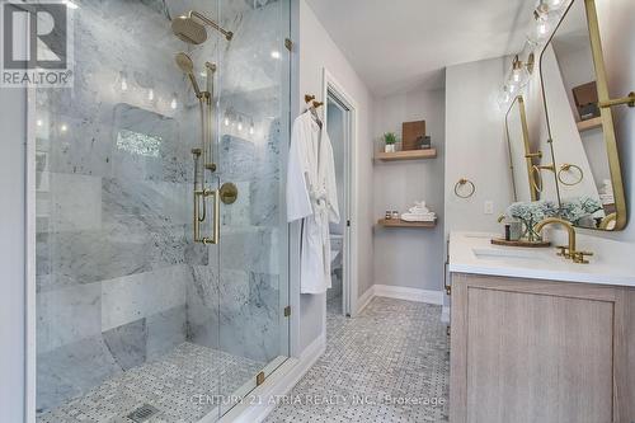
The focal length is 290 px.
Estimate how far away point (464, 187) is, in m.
2.92
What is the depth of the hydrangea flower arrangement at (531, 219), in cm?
192.9
